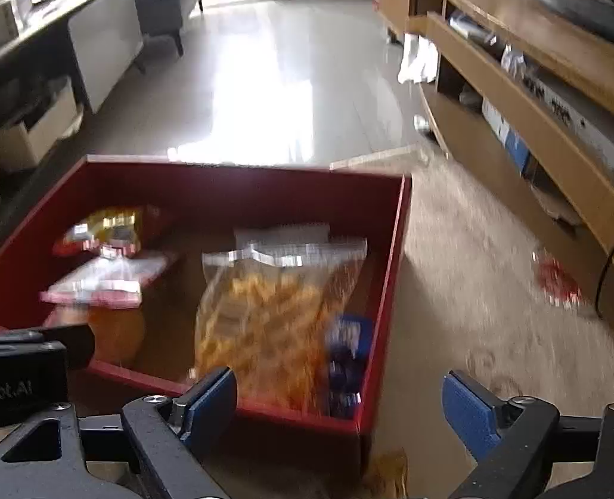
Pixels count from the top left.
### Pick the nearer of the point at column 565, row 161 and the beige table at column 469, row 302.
The beige table at column 469, row 302

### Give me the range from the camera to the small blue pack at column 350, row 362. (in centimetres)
24.2 centimetres

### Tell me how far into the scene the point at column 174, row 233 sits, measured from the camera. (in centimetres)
36.2 centimetres

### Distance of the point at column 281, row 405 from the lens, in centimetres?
20.0 centimetres

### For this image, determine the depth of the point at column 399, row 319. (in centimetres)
28.6 centimetres

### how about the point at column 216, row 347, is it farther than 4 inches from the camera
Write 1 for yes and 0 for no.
1

